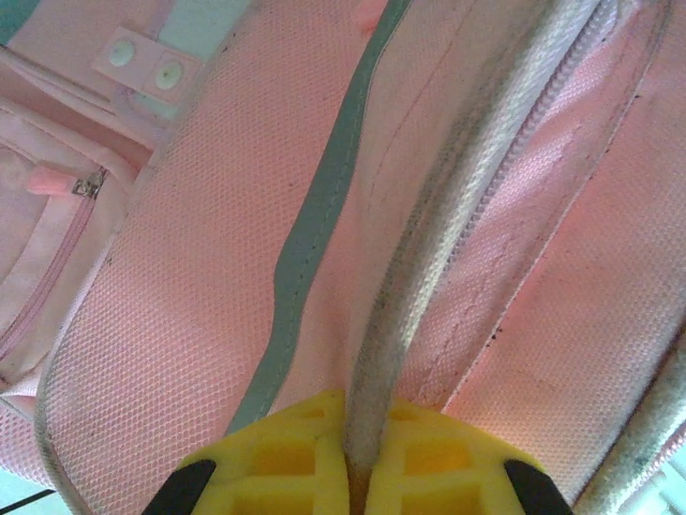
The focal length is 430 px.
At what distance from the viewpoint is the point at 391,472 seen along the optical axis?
0.062m

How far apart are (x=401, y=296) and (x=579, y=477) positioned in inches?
2.11

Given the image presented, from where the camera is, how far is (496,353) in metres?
0.091

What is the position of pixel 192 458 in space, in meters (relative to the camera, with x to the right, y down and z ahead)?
(-0.023, 0.031, 0.065)

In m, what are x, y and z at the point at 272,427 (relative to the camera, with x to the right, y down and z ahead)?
(-0.012, 0.029, 0.074)

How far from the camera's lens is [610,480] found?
8.0 centimetres

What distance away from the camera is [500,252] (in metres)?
0.087

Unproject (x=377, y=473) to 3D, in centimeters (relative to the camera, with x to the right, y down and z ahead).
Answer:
(0.5, 3.1, 6.2)

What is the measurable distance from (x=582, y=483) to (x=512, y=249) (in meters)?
0.047

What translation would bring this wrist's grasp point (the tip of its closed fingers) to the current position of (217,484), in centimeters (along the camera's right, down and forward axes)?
(-1.9, -0.3, -3.5)

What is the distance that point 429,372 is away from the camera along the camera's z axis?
0.282ft

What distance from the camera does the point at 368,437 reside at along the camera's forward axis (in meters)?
0.068

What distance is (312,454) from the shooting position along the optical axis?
6.8 centimetres

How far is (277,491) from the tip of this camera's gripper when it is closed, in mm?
37

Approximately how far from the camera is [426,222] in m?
0.067

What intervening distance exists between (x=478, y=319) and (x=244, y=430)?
0.050 m

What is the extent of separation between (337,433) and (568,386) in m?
0.049

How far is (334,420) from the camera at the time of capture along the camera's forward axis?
0.077m

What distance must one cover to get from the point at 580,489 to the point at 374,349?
5.3cm
